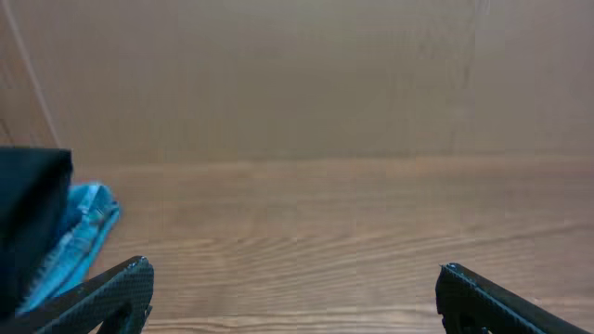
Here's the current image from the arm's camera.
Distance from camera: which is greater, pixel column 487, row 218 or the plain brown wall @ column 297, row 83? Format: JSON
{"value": "plain brown wall @ column 297, row 83"}
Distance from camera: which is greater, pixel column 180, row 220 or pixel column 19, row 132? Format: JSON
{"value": "pixel column 19, row 132"}
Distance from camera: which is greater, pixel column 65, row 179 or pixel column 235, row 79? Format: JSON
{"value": "pixel column 235, row 79"}
